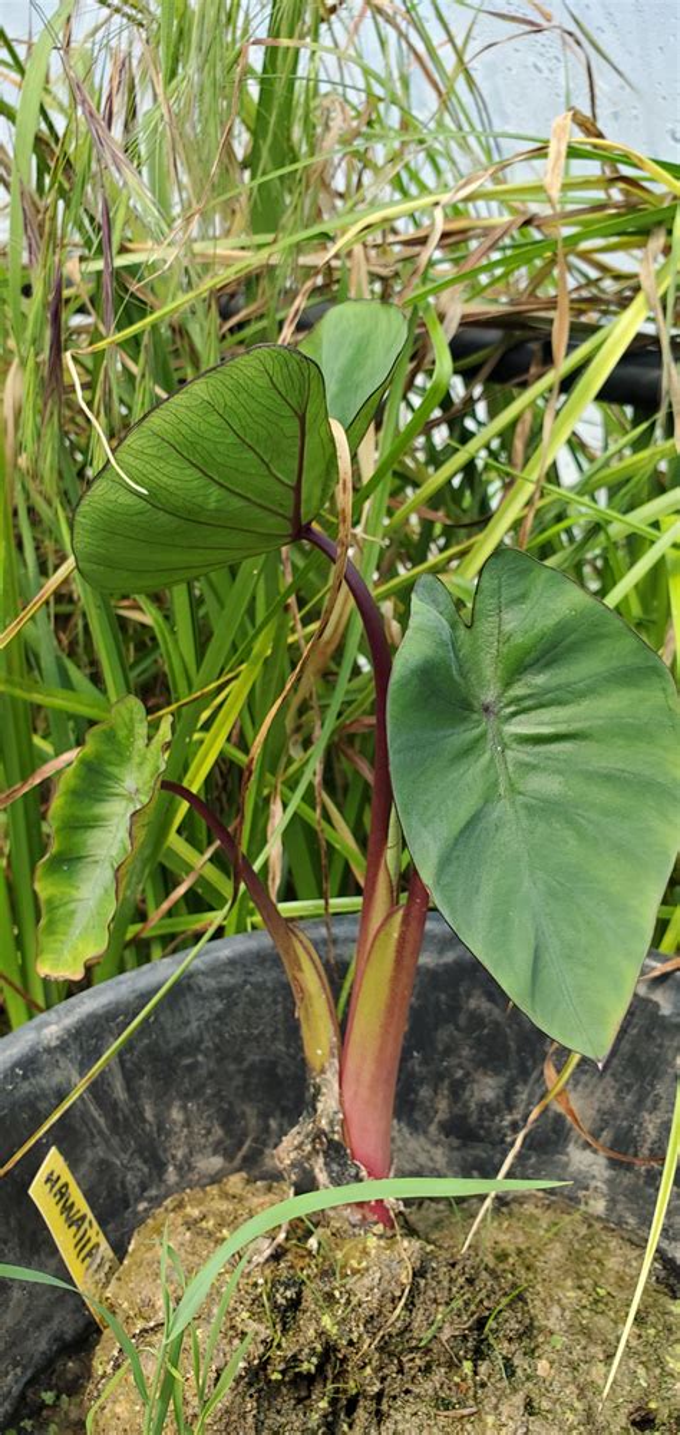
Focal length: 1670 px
Distance of the small green leaf seen at (93, 837) relative to the yellow plant label seen at (73, 1227) (mm)? A rough figure will do.
Answer:
about 204 mm
Could you tell me the width of the yellow plant label (mm)? A rough figure will do.
Answer:
about 22 mm
Estimate the camera's range to the yellow plant label. Use mm. A rough figure will do.
Answer:
about 823 mm
How long is the small green leaf seen at (93, 837), measured along its longest visible side (mm)? A rough figure will do.
Answer:
about 132 mm
How far is the small green leaf seen at (93, 837) from where the picture was taken (mm)? A rough figure will do.
Answer:
about 771 mm
